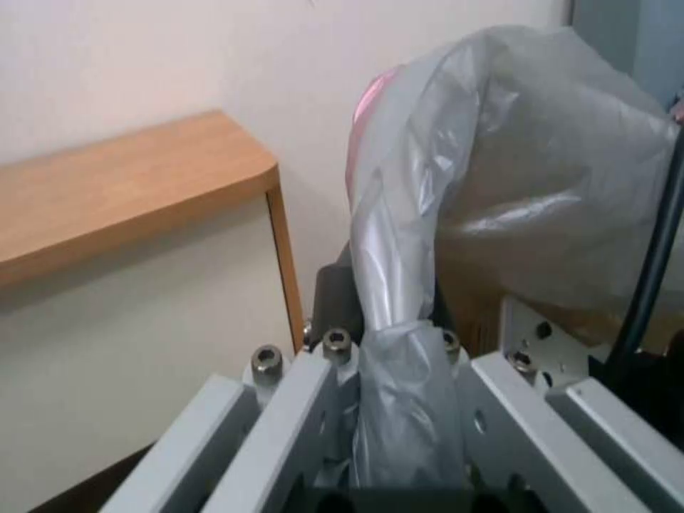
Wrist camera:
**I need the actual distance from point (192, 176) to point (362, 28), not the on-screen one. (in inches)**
about 17.7 in

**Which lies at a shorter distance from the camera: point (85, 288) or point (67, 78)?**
point (85, 288)

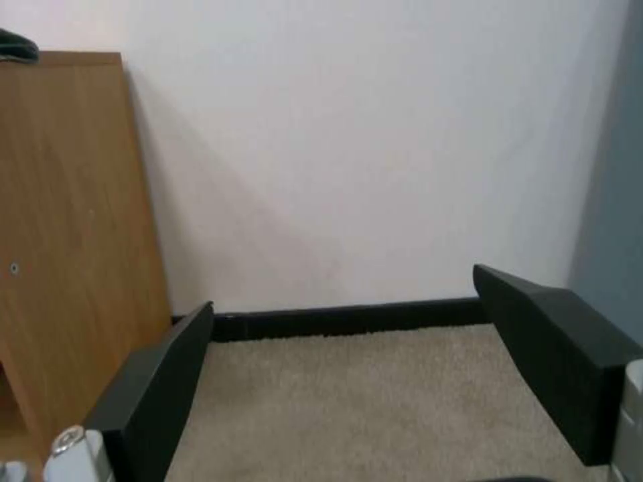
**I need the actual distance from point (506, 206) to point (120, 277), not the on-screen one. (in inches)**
about 27.2 in

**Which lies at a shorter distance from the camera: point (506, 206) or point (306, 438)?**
point (306, 438)

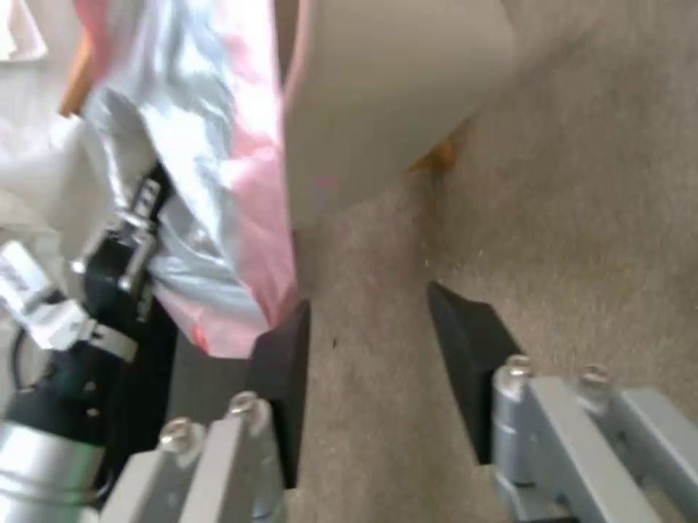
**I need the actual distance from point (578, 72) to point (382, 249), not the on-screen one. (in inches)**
about 13.7 in

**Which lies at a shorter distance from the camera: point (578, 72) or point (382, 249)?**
point (578, 72)

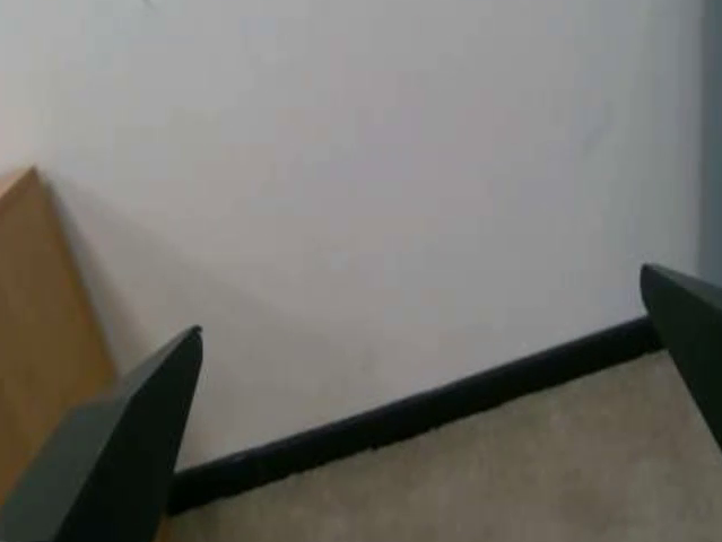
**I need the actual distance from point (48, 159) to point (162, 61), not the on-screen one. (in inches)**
about 6.6 in

